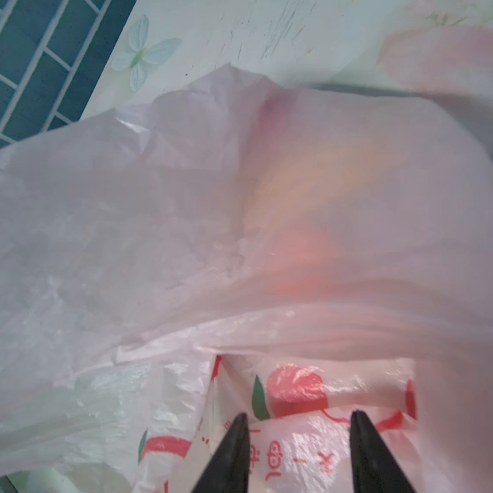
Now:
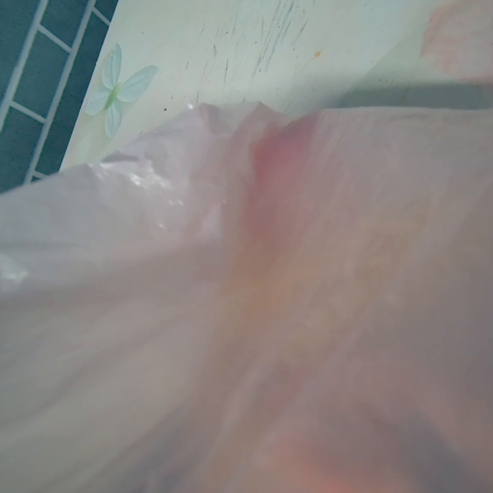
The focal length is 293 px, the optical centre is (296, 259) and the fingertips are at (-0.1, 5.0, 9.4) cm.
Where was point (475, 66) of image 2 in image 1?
[406, 75]
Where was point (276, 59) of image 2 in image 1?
[279, 49]
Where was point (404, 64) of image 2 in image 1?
[366, 67]
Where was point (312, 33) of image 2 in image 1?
[306, 36]
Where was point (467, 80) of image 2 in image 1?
[401, 83]
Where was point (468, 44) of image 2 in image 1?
[405, 61]
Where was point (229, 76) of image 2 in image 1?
[241, 56]
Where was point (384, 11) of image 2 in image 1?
[356, 30]
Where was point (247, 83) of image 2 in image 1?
[256, 63]
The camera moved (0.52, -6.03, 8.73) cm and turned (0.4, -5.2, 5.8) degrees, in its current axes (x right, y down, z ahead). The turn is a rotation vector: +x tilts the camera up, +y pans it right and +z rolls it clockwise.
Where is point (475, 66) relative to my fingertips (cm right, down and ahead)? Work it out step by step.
In image 1: (406, 75)
Lens distortion: small
With the camera's turn undone = (406, 75) rotated by (-0.4, 5.2, -5.8) degrees = (417, 59)
Shift in x = 417 - 475 = -58 px
Pixels from centre = 417 - 296 = 121 px
Depth = (focal length * move right - pixels from centre * move ahead) / shift = (293 * 0.52 - 121 * 8.73) / (-58) = (152.36 - 1056.33) / (-58) = -903.97 / (-58) = 15.6 cm
Right of the camera ~ 9.5 cm
Down from the camera ~ -9.6 cm
Offset = (right, down, depth) - fingertips = (9.5, -9.6, 15.6) - (-0.1, 5.0, 9.4) = (9.6, -14.6, 6.2) cm
Between the fingers? no
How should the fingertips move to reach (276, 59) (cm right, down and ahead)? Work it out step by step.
In image 1: (279, 49)
Lens distortion: small
With the camera's turn undone = (279, 49) rotated by (-0.4, 5.2, -5.8) degrees = (285, 54)
Shift in x = 285 - 276 = 9 px, too small to triangulate
Depth ~ 23.2 cm
Right of the camera ~ -1.6 cm
Down from the camera ~ -14.9 cm
Offset = (right, down, depth) - fingertips = (-1.6, -14.9, 23.2) - (-0.1, 5.0, 9.4) = (-1.5, -19.9, 13.8) cm
Between the fingers? no
